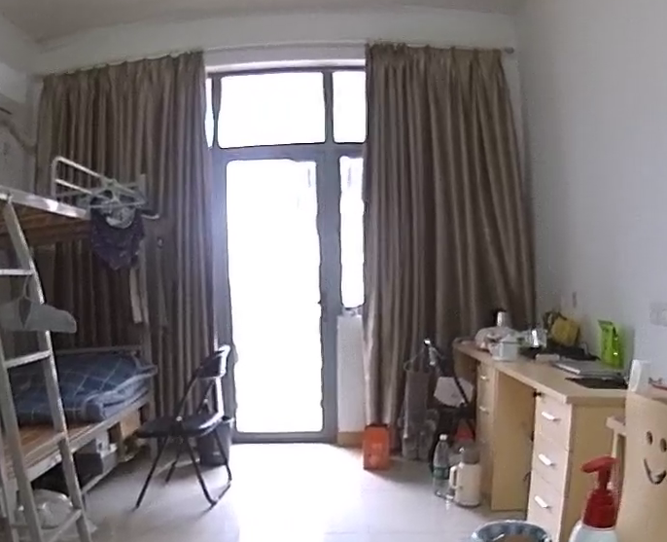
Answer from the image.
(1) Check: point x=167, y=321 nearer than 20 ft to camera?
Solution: yes
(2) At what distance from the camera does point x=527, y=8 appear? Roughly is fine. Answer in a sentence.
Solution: From the lens, point x=527, y=8 is about 13 ft away.
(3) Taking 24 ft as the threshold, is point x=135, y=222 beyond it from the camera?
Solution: no
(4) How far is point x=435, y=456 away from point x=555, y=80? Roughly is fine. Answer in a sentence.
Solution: The Euclidean distance from point x=435, y=456 to point x=555, y=80 measures 8 ft.
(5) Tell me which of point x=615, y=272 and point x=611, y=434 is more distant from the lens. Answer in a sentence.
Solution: Of the two, point x=615, y=272 and point x=611, y=434, the farther is point x=615, y=272.
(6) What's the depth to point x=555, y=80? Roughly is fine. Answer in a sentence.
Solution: Relative to the camera, point x=555, y=80 sits at a depth of 11 ft.
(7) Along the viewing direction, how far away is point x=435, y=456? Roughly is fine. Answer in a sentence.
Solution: The z-distance from the camera to point x=435, y=456 is 10 ft.
